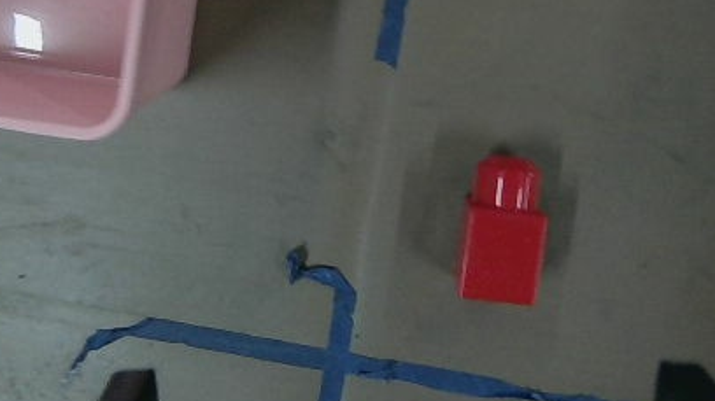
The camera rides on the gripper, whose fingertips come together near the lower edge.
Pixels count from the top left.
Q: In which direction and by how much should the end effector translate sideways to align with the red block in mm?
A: Roughly 53 mm to the right.
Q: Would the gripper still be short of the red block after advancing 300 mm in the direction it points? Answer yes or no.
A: no
